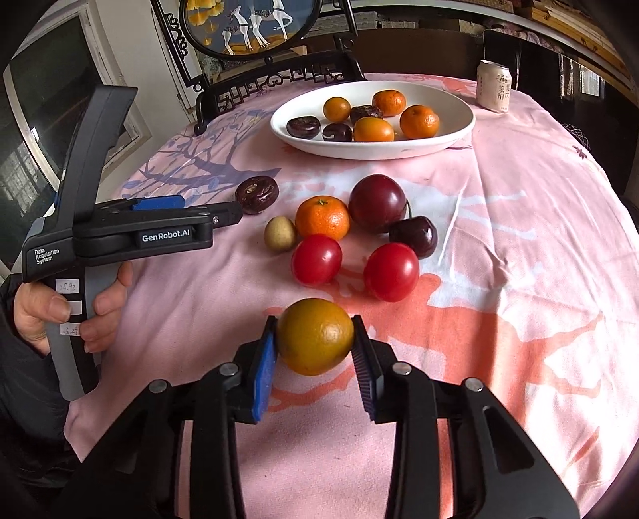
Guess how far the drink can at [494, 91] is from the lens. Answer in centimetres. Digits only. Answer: 24.8
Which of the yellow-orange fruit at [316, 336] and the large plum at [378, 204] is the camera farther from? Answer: large plum
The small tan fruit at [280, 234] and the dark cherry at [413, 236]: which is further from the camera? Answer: small tan fruit
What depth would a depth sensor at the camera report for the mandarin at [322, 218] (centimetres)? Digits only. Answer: 15.4
